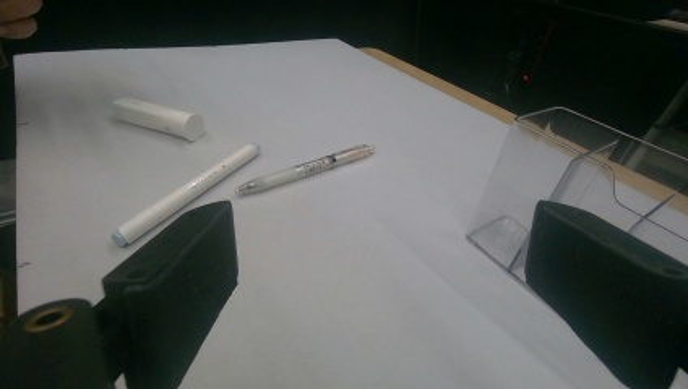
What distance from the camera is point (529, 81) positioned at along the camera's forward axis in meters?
1.964

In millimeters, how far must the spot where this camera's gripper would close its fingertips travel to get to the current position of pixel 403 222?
175

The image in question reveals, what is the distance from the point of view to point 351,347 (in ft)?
0.632

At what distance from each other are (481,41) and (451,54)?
0.128m

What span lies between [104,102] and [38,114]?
58mm

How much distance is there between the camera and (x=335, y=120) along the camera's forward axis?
0.416 meters

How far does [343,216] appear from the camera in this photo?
0.280 meters

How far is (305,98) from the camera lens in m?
0.457

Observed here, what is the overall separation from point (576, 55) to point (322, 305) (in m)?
2.016

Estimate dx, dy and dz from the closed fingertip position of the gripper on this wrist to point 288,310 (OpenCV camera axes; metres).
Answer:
(-0.042, 0.061, 0.093)

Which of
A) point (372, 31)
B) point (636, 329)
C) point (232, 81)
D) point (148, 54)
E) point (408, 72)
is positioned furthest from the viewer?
point (372, 31)

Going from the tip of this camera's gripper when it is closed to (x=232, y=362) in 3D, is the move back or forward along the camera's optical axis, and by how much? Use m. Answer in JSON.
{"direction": "forward", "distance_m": 0.065}

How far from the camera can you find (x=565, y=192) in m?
0.203

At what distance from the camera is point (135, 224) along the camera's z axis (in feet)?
0.754

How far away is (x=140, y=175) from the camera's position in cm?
28.7

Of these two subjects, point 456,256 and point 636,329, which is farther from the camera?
point 456,256

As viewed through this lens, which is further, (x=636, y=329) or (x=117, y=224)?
(x=117, y=224)

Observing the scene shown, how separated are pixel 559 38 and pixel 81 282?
2.167m

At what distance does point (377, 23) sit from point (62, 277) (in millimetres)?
1468

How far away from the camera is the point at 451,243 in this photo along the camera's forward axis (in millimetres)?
270

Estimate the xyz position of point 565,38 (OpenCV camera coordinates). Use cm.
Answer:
(110.1, -77.8, 174.1)

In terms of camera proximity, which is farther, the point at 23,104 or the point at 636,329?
the point at 23,104

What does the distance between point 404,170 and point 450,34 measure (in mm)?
1419

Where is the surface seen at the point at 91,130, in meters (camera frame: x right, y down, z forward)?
(-0.241, -0.061, 0.333)

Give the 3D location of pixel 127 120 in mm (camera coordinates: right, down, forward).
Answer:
(-214, -73, 346)

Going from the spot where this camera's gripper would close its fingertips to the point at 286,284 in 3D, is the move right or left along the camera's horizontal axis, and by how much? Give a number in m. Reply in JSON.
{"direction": "left", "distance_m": 0.045}

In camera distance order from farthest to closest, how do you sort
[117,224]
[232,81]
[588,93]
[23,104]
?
[588,93] > [232,81] > [23,104] > [117,224]
